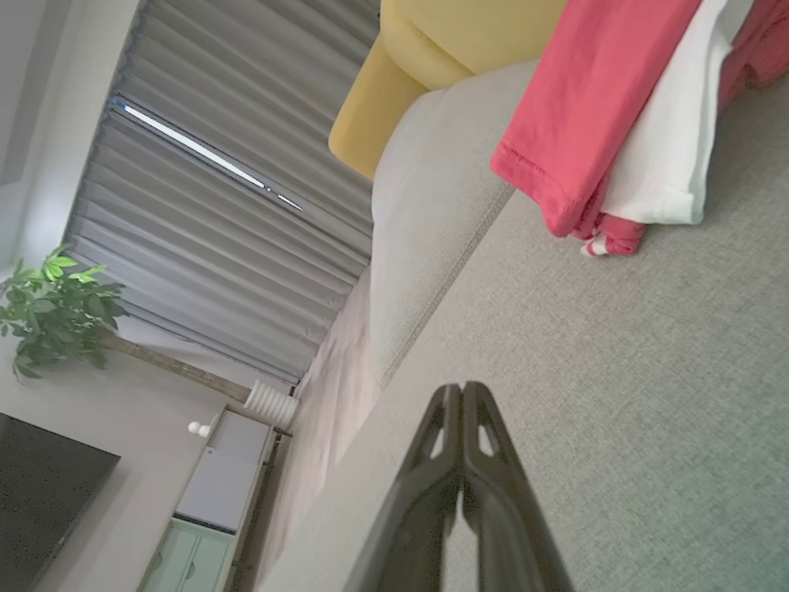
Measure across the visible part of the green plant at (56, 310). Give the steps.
Real span: about 67.1 cm
Edge pixels: (48, 256), (65, 363)
Apparent span = sqrt((65 - 48)^2 + (363 - 256)^2) = 108 px
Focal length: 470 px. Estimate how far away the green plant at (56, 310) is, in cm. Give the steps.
Depth = focal length * real span / apparent span = 470 * 67.1 / 108 = 292.0 cm
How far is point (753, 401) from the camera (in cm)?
14.2
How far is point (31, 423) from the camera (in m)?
2.410
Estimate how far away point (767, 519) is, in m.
0.126
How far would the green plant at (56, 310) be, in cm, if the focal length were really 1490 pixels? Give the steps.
Depth = focal length * real span / apparent span = 1490 * 67.1 / 108 = 925.7 cm
